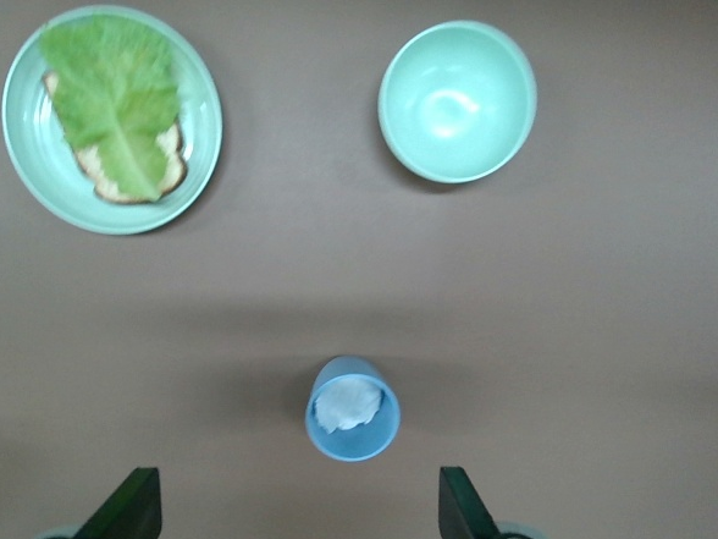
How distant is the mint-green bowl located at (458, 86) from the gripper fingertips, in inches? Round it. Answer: 16
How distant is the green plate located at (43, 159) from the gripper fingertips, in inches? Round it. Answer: 17
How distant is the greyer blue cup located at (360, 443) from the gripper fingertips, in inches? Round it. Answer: 11
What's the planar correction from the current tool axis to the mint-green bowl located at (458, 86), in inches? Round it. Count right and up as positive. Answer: 5, 9
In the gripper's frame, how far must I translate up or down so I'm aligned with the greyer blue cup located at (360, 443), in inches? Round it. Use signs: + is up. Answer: -4
